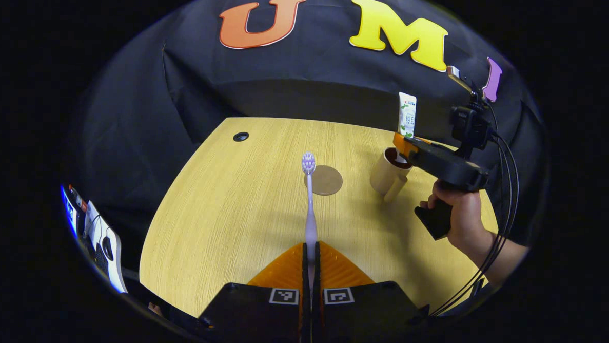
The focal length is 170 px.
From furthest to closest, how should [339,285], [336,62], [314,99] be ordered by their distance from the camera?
[314,99] > [336,62] > [339,285]

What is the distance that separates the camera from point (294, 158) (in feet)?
1.379

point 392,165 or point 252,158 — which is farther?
point 252,158

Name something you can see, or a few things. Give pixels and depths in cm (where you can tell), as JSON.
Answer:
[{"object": "cup", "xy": [388, 173], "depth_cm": 30.5}, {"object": "toothbrush", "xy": [309, 206]}]

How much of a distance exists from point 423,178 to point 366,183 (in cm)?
19.6

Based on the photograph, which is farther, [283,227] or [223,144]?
[223,144]

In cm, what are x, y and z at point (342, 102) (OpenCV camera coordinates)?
(13.3, -27.8, 52.0)

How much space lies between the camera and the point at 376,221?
0.964 ft

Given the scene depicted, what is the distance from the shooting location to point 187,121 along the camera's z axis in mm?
558

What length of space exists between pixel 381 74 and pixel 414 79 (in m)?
0.124

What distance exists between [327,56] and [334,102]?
0.194m

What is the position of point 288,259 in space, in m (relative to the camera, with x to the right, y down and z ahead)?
(-0.014, 0.078, 0.112)

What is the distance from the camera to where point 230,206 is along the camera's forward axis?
315mm

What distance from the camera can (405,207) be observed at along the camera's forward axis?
0.314 meters

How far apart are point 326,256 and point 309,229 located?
35mm

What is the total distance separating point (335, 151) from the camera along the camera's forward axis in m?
0.447

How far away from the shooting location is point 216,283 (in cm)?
19.3

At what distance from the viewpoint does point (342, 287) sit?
0.215 ft
